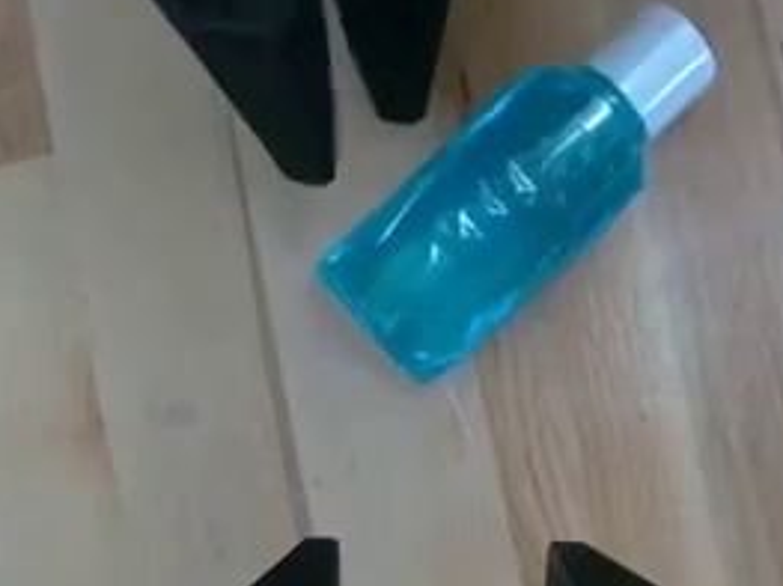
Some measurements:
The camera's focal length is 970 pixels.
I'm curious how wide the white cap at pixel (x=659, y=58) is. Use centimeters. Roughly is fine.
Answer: about 2 centimeters
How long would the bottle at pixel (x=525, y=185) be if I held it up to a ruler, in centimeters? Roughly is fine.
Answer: about 9 centimeters
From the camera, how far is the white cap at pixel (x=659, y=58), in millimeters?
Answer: about 195 millimeters
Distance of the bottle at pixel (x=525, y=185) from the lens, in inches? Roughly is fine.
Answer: about 8 inches
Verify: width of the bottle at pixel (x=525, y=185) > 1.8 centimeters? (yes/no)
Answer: yes
